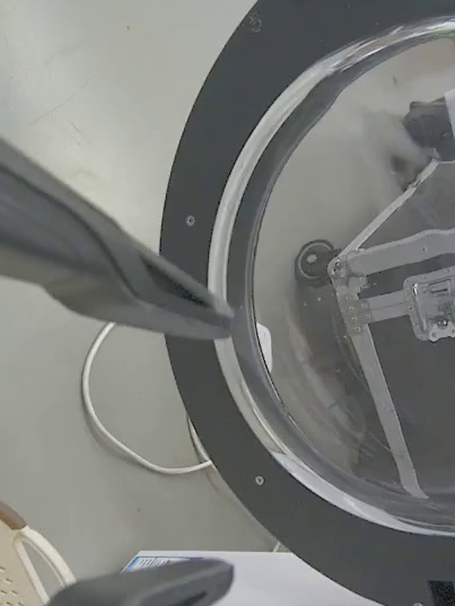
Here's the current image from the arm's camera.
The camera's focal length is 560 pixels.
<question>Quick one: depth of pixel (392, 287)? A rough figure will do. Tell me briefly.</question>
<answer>Maybe 33 centimeters.</answer>
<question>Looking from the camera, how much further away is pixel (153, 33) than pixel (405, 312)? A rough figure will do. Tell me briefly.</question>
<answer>It's 65 centimeters deeper.</answer>
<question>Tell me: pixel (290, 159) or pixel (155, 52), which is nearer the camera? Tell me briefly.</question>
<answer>Pixel (290, 159) is closest.</answer>
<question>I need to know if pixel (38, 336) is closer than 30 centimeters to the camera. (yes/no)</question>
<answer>no</answer>
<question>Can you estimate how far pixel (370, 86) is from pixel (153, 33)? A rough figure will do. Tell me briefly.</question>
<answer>About 72 centimeters, straight-line.</answer>
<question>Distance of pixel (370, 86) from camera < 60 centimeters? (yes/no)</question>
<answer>yes</answer>
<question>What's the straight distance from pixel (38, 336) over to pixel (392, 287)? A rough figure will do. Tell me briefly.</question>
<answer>~47 centimeters</answer>
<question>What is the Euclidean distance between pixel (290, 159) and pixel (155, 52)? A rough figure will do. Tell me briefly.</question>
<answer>roughly 68 centimeters</answer>
